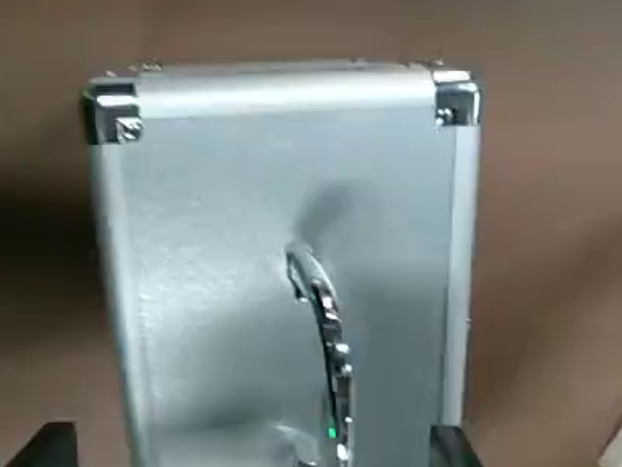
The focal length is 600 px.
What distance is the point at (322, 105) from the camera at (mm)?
228

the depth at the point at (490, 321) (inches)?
17.9

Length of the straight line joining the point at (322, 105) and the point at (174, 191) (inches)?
2.6

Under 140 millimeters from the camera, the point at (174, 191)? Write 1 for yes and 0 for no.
0

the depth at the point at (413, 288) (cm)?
25.6

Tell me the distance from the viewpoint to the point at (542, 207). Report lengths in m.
0.434

